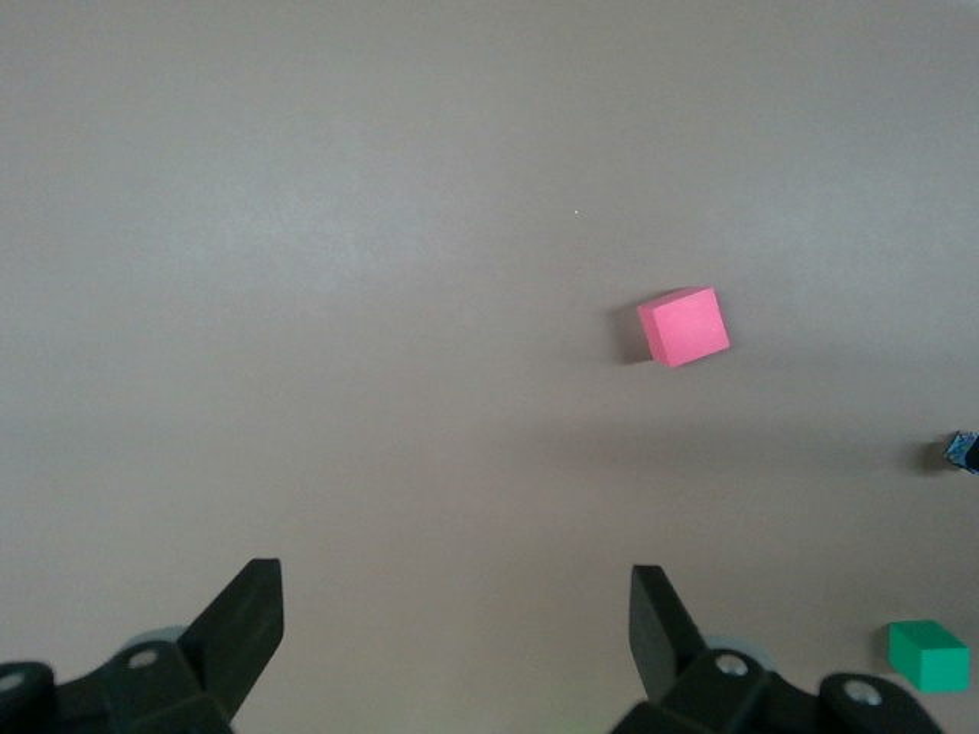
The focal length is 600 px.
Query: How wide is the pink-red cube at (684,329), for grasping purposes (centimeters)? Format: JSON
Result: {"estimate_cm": 6.9}
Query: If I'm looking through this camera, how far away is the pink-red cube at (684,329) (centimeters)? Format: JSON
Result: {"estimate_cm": 55.1}
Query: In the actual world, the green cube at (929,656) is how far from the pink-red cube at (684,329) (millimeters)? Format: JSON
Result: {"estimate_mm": 437}
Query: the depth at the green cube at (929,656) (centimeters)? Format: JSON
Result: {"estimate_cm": 61.1}
